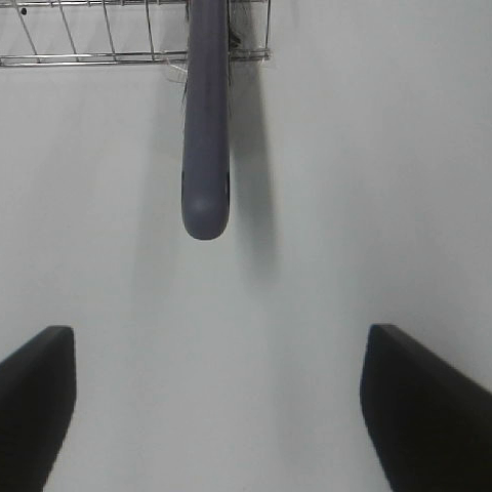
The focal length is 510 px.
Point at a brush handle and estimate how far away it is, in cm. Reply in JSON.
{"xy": [205, 123], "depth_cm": 29.8}
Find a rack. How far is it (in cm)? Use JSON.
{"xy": [76, 35], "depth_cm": 51.2}
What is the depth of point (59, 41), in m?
0.507
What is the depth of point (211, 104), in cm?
30.8
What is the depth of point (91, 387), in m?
0.357
